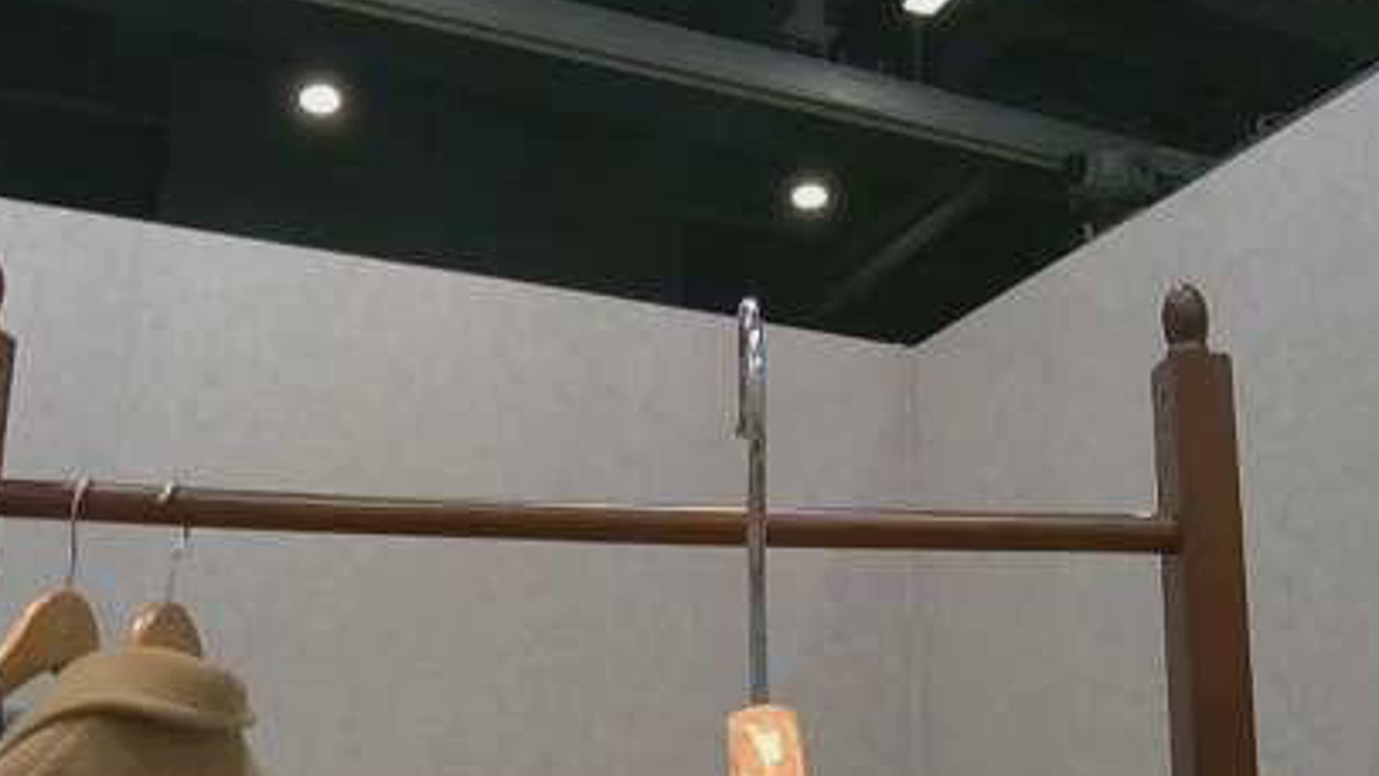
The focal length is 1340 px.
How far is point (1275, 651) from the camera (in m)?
1.798
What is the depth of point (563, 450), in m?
2.551
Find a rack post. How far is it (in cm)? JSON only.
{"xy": [1196, 410], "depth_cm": 79.5}
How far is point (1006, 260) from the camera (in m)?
5.985
